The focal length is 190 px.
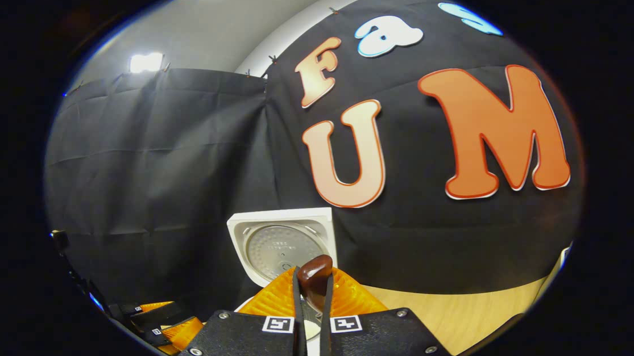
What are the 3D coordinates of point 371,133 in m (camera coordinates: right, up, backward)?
(0.133, 0.124, -0.414)

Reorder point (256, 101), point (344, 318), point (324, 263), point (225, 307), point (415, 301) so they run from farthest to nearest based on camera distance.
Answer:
point (256, 101) → point (225, 307) → point (415, 301) → point (324, 263) → point (344, 318)

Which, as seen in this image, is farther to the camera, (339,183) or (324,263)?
(339,183)

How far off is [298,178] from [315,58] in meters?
0.547

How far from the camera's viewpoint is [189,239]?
2.161 ft

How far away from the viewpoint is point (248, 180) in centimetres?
84.3

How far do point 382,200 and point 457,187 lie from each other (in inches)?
7.45

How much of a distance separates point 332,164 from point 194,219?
0.697 metres

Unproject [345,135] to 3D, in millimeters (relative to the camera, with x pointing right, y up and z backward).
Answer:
(80, 133, -479)

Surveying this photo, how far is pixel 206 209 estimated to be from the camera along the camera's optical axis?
72.7cm

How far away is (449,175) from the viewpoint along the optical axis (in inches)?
11.83

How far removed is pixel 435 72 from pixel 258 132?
872 millimetres

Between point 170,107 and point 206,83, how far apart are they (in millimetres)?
257

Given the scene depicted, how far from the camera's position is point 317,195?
61.4cm

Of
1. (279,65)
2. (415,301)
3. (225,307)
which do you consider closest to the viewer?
(415,301)

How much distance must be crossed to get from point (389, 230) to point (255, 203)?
0.626 meters

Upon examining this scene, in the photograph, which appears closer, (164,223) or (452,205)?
(452,205)

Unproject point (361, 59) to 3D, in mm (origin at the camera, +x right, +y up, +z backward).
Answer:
(130, 388, -402)

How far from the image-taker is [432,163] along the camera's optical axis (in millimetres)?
325

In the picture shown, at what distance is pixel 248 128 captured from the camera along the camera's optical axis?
891 millimetres

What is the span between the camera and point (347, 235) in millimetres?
530

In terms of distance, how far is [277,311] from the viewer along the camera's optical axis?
6.9 centimetres

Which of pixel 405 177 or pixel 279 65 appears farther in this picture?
pixel 279 65
